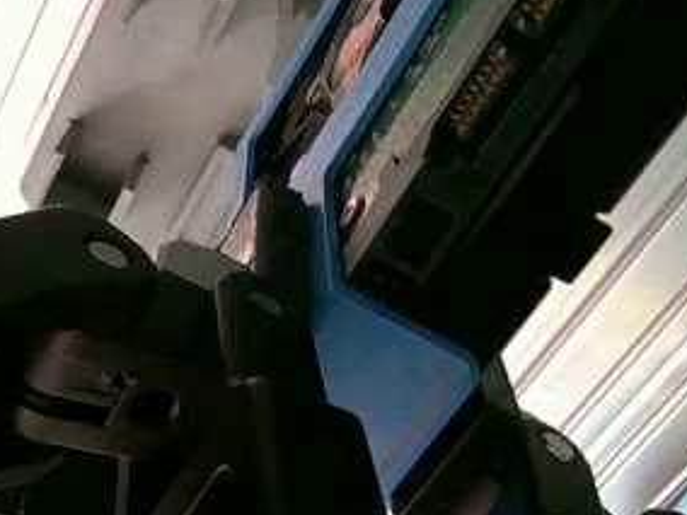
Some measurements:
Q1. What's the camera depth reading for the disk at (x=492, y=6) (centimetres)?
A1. 13.4 cm

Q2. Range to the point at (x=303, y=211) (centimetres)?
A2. 16.1 cm

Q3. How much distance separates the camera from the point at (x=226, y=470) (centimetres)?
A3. 9.4 cm

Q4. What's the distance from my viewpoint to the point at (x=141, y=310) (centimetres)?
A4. 11.2 cm

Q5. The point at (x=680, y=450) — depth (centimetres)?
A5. 53.7 cm

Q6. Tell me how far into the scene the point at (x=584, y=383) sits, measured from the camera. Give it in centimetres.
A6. 51.4 cm

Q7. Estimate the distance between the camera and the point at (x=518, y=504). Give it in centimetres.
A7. 11.7 cm

